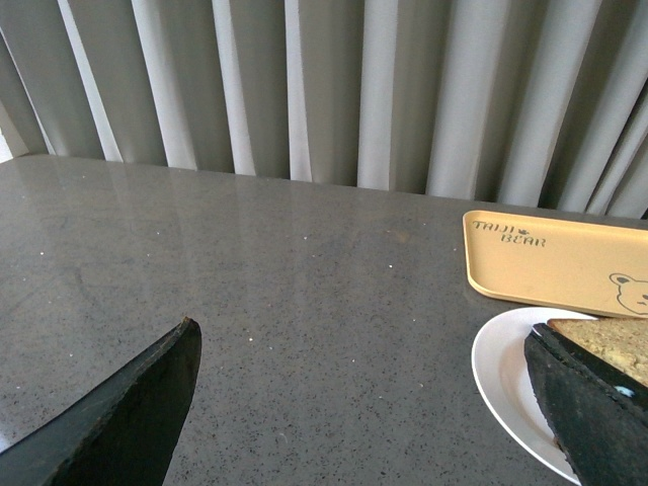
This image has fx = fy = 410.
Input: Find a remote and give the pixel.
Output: This image doesn't seem to have a remote in it.
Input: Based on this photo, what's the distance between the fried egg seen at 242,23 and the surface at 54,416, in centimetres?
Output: No fried egg in view, so I can't say.
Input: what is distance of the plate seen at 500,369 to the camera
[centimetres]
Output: Estimated at 37.4 cm.
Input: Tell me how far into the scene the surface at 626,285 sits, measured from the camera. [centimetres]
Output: Approximately 51.0 cm.
